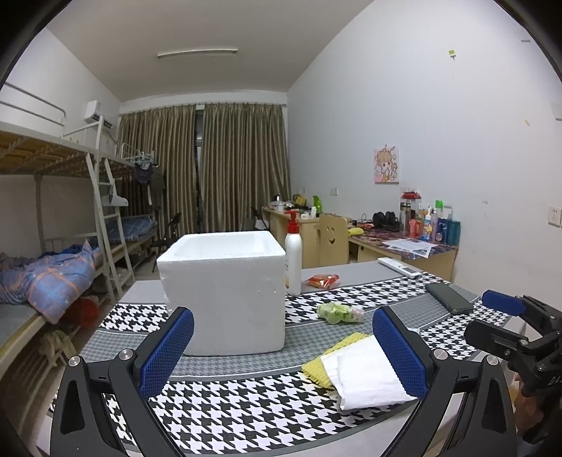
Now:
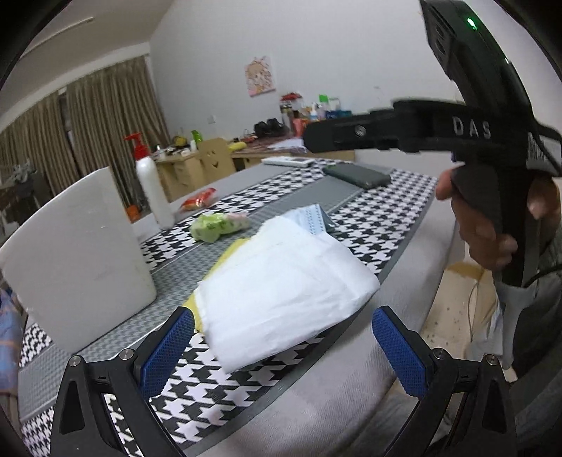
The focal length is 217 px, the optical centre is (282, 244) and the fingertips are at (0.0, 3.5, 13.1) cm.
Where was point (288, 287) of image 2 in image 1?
[390, 376]
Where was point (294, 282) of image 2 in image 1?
[393, 374]
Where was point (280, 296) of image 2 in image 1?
[384, 378]
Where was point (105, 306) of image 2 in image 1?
[243, 339]
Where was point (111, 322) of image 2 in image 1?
[240, 351]
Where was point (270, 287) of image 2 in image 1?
[380, 372]
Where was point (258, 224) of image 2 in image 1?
[369, 322]
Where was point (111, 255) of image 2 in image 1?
[270, 312]
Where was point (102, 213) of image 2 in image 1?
[276, 283]
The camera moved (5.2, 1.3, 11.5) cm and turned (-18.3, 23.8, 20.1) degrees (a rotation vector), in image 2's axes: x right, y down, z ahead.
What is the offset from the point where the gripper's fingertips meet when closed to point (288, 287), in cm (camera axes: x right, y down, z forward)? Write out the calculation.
Same point in image 1: (390, 376)
Lens distortion: too large to triangulate
Depth: about 12.8 cm
Right of the camera = (x - centre x) * depth / focal length = (288 - 282) * 12.8 / 217 = 0.4 cm
Down from the camera = (y - centre y) * depth / focal length = (287 - 244) * 12.8 / 217 = 2.5 cm
Offset = (right, down, depth) - fingertips = (0.4, 2.5, 12.8) - (0.0, 3.5, 13.1) = (0.4, -1.0, -0.3) cm
Would closing now pinch that exact spot? yes
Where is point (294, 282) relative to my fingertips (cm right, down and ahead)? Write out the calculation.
Same point in image 1: (393, 374)
Lens distortion: too large to triangulate
Depth: about 13.2 cm
Right of the camera = (x - centre x) * depth / focal length = (294 - 282) * 13.2 / 217 = 0.7 cm
Down from the camera = (y - centre y) * depth / focal length = (282 - 244) * 13.2 / 217 = 2.3 cm
Offset = (right, down, depth) - fingertips = (0.7, 2.3, 13.2) - (0.0, 3.5, 13.1) = (0.7, -1.2, 0.1) cm
Would closing now pinch that exact spot? maybe
